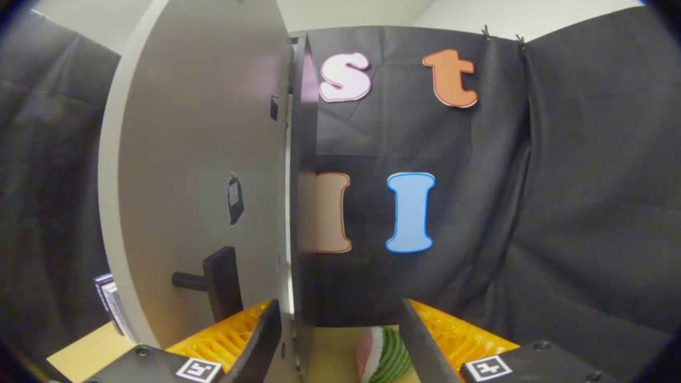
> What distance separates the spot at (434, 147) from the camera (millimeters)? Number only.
757
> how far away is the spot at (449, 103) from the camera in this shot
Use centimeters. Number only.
72.2
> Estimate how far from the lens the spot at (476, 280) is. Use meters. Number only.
0.784
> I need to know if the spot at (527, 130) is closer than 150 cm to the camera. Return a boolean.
True
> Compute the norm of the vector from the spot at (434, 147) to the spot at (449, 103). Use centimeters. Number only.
16.9
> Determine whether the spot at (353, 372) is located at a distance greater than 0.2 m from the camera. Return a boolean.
True
